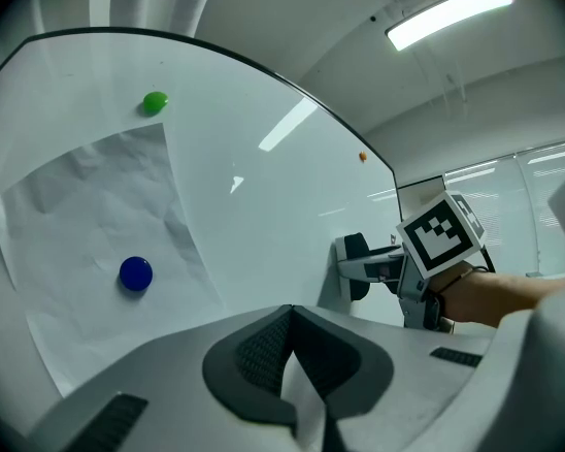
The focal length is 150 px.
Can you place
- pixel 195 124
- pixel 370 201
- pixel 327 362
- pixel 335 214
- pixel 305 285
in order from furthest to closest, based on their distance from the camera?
pixel 370 201
pixel 335 214
pixel 305 285
pixel 195 124
pixel 327 362

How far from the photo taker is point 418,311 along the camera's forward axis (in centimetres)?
13.6

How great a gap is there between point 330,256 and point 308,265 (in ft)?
0.171

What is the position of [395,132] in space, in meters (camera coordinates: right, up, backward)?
(1.874, 1.599, -2.030)

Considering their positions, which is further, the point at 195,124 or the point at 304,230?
the point at 304,230

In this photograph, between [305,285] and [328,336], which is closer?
[328,336]

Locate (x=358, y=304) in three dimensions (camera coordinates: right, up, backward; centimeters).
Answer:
(15.7, -16.6, -28.3)

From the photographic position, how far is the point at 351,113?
2.038 meters

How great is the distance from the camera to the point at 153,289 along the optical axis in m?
0.115

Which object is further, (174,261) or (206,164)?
(206,164)

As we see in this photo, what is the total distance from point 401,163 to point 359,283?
9.074 feet

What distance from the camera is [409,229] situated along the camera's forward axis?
0.438ft

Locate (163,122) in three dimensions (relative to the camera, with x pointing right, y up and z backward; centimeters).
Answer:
(-13.7, 11.8, -13.6)

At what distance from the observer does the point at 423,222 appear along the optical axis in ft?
0.404

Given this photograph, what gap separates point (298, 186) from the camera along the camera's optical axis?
0.236 m

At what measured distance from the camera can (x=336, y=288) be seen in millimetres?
251

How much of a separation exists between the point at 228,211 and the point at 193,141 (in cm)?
9.2

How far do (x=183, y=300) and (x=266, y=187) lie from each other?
16.2 centimetres

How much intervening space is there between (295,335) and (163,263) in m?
0.130

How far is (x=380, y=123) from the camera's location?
2.133 metres

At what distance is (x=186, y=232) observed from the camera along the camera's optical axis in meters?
0.141

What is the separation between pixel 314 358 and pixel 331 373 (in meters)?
0.014

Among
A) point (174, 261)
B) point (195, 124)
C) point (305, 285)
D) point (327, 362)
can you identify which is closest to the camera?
point (327, 362)
